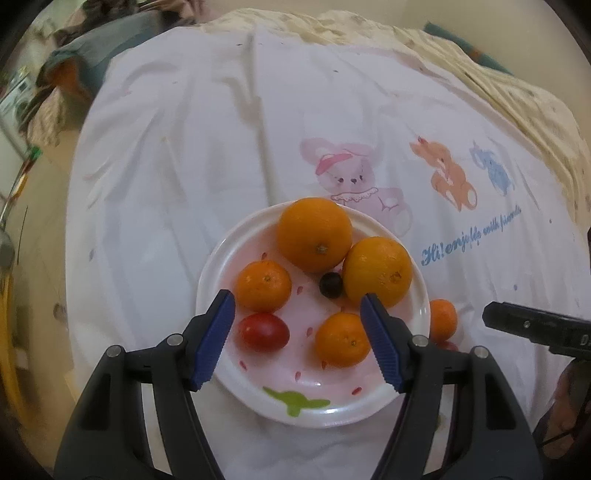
The breadth of the larger orange near (x=314, y=230) is about 6 cm.
Measured in 3D, the distance from the red tomato near (x=263, y=332) to the pink plate near (x=286, y=385) is 5 cm.
In camera coordinates, the red tomato near (x=263, y=332) has a depth of 15 cm.
